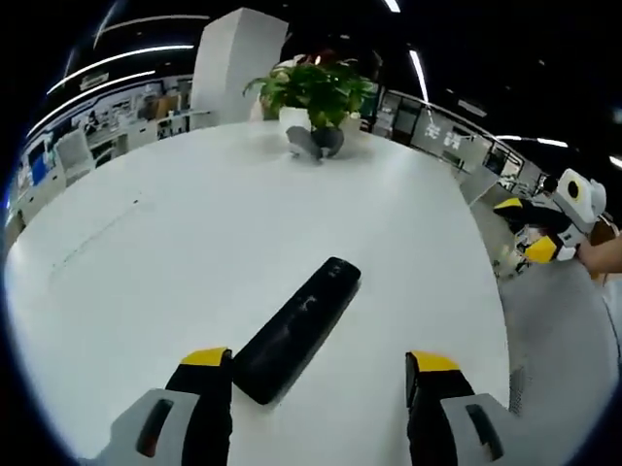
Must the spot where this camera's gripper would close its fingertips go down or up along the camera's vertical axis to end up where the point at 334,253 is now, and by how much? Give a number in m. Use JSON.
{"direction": "up", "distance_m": 0.047}

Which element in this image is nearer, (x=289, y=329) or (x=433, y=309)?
(x=289, y=329)

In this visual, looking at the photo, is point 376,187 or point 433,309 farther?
point 376,187

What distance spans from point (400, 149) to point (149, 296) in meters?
1.237

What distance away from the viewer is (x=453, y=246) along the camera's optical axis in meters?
0.307

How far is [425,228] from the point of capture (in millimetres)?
329

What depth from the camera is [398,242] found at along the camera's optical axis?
0.911 feet

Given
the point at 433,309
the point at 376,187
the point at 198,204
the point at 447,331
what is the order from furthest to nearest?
the point at 376,187, the point at 198,204, the point at 433,309, the point at 447,331

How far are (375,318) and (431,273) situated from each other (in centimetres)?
11.7

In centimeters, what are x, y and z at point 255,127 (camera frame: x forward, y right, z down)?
(77.2, -30.0, -55.4)

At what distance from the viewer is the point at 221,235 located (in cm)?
22.1

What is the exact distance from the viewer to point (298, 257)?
21.9 cm

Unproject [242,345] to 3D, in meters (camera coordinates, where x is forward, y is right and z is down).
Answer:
(0.136, -0.060, 0.072)

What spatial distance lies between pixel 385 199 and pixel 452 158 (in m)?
6.028

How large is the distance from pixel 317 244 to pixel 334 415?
0.593ft

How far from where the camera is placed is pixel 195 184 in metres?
0.303

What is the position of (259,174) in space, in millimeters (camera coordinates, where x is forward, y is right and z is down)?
(366, -121, -148)

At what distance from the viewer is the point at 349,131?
52.0 cm

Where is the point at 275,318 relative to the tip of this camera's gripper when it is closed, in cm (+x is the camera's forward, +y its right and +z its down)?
(2.5, -3.3, 0.2)

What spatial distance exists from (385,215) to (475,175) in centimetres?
104.4

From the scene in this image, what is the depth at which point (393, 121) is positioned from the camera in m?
4.972

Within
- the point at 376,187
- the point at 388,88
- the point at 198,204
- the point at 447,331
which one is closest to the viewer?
the point at 447,331

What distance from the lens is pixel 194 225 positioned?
224 millimetres

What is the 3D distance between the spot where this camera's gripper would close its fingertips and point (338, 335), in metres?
0.043

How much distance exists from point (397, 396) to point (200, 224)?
0.279 meters

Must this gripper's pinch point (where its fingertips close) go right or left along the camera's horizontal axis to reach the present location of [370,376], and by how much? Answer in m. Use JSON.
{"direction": "right", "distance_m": 0.041}

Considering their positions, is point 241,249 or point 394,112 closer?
point 241,249
